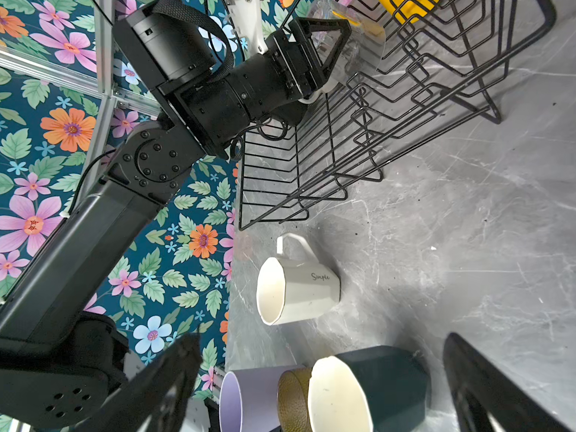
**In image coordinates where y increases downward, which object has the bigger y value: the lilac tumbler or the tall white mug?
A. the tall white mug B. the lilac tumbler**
B

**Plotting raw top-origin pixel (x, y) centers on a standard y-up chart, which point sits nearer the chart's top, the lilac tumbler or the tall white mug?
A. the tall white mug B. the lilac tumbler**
B

